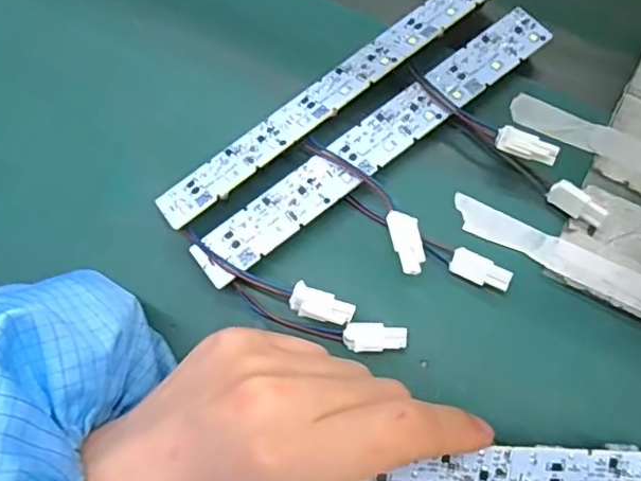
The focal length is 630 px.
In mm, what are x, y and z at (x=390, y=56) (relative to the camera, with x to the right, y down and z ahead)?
(33, -85, 291)

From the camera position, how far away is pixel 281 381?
20.0cm

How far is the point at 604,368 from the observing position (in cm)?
26.2

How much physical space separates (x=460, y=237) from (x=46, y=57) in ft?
1.917

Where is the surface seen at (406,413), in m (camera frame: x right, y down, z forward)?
(0.027, 0.054, 0.195)

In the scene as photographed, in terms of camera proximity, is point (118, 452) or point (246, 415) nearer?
point (246, 415)

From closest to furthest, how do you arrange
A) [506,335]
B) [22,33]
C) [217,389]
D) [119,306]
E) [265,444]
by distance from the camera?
[265,444] → [217,389] → [119,306] → [506,335] → [22,33]

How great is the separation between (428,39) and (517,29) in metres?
0.044

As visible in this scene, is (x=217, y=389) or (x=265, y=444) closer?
(x=265, y=444)

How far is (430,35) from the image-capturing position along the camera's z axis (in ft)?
0.956

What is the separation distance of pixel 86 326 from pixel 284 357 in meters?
0.069

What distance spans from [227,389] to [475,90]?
175 millimetres

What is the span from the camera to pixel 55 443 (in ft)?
0.650

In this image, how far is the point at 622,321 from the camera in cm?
26.3

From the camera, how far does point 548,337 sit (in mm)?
265

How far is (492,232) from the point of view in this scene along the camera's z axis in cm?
27.9

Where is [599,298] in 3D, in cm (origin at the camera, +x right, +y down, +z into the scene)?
(12.1, 2.5, 26.5)

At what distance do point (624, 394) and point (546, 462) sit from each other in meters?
0.062

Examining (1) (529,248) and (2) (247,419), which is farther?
(1) (529,248)

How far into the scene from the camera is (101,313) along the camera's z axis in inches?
9.21

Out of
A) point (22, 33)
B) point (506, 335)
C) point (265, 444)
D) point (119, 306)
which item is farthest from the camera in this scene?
point (22, 33)

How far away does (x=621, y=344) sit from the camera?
262mm

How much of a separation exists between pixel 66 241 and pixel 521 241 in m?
0.679
